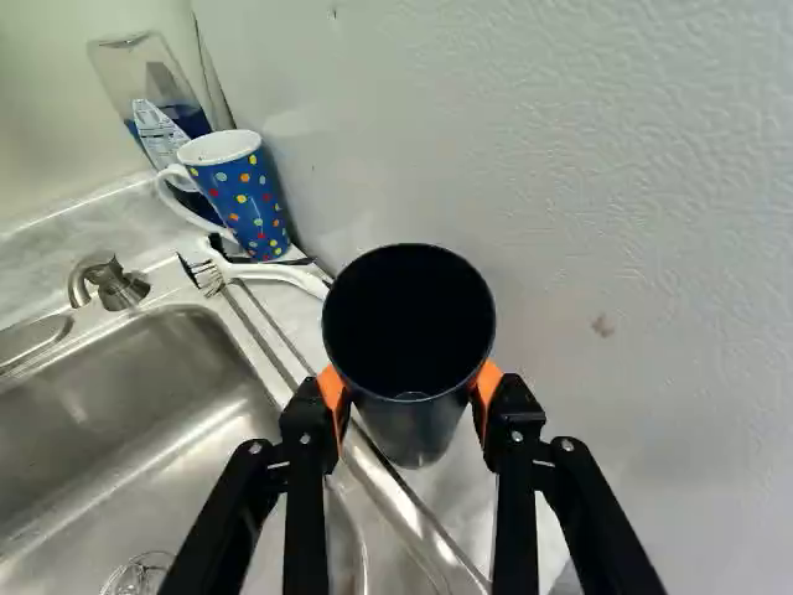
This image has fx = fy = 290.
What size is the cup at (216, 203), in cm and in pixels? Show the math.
Real size ≈ 12.8 cm
Endpoints: (179, 216), (276, 184)
Apparent size = sqrt((276 - 179)^2 + (216 - 184)^2) = 102 px
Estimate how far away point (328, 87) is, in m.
0.201
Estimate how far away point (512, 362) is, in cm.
20.4
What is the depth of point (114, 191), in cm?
37.3
